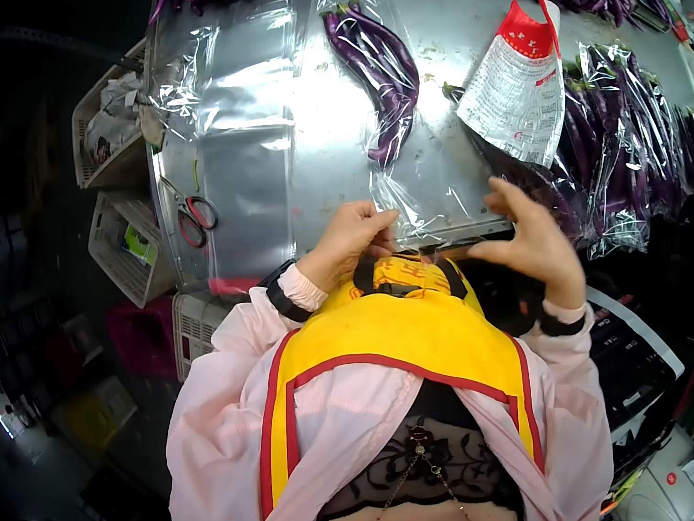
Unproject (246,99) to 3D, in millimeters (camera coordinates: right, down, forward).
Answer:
(-200, -310, 455)

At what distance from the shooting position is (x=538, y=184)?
0.38 m

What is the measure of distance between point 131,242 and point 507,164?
2.21 meters

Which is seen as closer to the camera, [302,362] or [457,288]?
[302,362]

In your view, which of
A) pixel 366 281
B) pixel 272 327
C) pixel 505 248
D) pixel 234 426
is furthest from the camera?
pixel 366 281

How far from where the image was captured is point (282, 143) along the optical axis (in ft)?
1.57

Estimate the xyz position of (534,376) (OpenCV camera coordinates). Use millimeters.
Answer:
(163, 103, 192)

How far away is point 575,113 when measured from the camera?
326mm

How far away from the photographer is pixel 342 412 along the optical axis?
6.27 inches

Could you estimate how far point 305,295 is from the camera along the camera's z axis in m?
0.35

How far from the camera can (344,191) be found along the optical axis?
0.50 metres

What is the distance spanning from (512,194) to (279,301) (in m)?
0.31

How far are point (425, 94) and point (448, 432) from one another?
520mm

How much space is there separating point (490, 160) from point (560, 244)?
10.45 inches

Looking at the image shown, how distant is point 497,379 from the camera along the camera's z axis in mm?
185

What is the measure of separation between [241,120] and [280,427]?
19.52 inches

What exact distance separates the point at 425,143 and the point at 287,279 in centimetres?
33.8

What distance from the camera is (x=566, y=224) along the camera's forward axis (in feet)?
1.28

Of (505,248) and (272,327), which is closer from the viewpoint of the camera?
(505,248)

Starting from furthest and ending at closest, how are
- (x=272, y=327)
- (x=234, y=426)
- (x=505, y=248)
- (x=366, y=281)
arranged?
(x=366, y=281)
(x=272, y=327)
(x=505, y=248)
(x=234, y=426)

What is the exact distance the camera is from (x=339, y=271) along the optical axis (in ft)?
1.22

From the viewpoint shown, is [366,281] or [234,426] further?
[366,281]

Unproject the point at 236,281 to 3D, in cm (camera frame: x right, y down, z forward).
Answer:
(-22.5, 4.2, 54.1)
